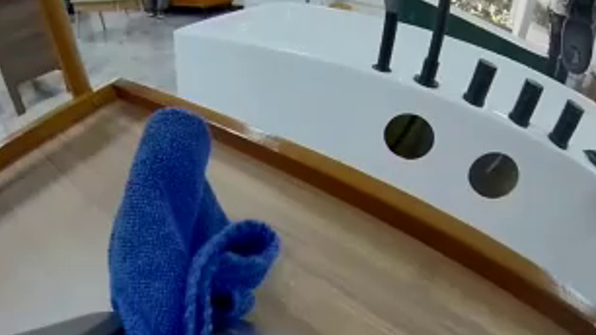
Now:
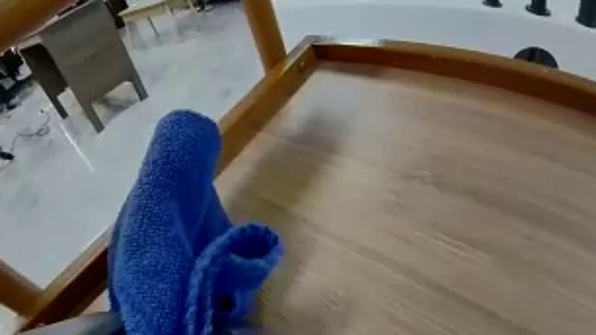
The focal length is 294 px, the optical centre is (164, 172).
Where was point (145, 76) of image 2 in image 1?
[86, 68]
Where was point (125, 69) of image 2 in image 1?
[58, 57]
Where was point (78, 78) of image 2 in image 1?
[8, 57]
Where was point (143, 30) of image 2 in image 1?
[93, 22]
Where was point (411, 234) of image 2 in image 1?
[68, 239]
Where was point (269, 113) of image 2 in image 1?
[53, 134]
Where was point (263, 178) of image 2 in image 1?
[18, 181]
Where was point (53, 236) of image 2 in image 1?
out of view
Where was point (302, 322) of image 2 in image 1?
out of view
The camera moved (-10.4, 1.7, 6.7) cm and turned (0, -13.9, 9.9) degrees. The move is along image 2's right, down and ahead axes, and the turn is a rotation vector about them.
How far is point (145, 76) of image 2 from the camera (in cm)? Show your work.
Same point in image 1: (86, 68)
Lens distortion: small
Without the rotation = (86, 68) rotated by (0, 13.9, -9.9) degrees = (143, 81)
Shift in y = 81 − 76 = 5 px, too small to triangulate
Depth ≈ 239.6 cm
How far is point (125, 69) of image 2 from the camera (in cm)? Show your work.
Same point in image 1: (58, 57)
Lens distortion: too large to triangulate
Depth ≈ 183.7 cm
